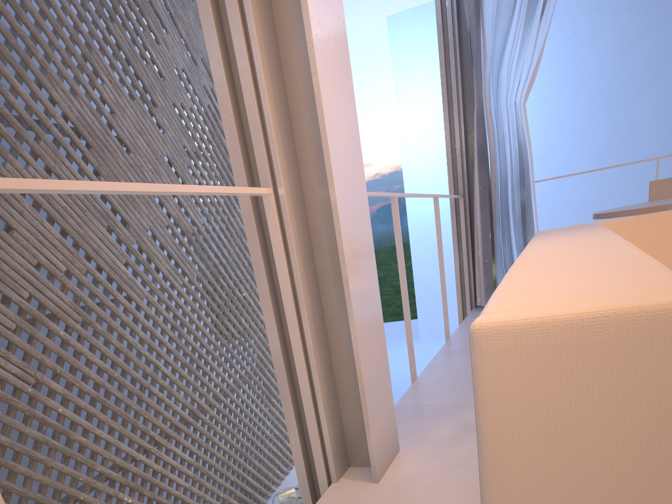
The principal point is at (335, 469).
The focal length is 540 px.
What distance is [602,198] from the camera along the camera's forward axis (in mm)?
7299

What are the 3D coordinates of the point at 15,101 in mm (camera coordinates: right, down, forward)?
(-1274, -1461, 2145)

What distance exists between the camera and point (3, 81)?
346 centimetres

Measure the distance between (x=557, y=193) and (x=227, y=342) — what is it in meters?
5.97

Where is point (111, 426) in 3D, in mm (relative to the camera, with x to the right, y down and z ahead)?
(-1084, -207, 2604)

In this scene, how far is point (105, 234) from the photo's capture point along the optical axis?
262cm

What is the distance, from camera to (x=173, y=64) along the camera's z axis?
3270 mm

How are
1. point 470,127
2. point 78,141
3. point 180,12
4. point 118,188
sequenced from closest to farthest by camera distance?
point 118,188, point 470,127, point 78,141, point 180,12

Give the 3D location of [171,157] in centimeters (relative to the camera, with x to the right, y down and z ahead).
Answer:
(-97, -185, 320)

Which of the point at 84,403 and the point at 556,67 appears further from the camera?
the point at 556,67

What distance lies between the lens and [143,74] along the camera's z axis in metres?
2.98

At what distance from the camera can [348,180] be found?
0.82m

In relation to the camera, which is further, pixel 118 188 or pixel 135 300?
pixel 135 300

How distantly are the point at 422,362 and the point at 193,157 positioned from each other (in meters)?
4.81

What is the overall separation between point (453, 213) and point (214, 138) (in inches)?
88.3

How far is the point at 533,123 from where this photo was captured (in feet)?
23.7

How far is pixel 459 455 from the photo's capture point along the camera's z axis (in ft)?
3.29

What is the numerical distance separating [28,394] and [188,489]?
120 centimetres

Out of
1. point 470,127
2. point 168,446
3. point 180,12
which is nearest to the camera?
point 470,127

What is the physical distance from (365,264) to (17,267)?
1846 mm

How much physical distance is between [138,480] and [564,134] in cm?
702

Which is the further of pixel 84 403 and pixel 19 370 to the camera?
pixel 84 403

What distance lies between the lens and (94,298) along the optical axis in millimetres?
2608
